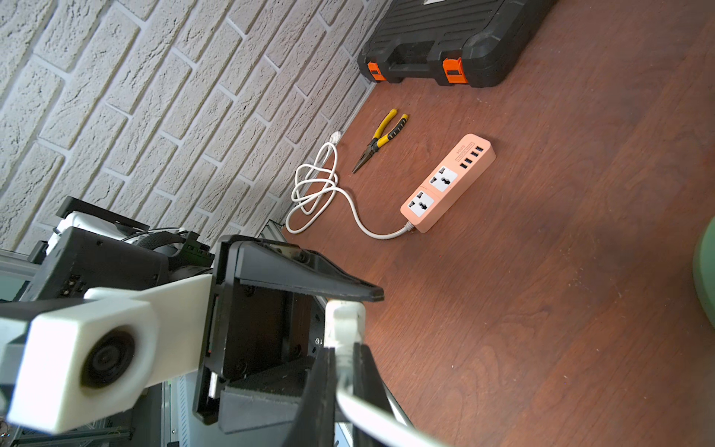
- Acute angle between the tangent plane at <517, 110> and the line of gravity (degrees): 90
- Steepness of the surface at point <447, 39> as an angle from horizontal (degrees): 1
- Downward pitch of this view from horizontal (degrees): 45
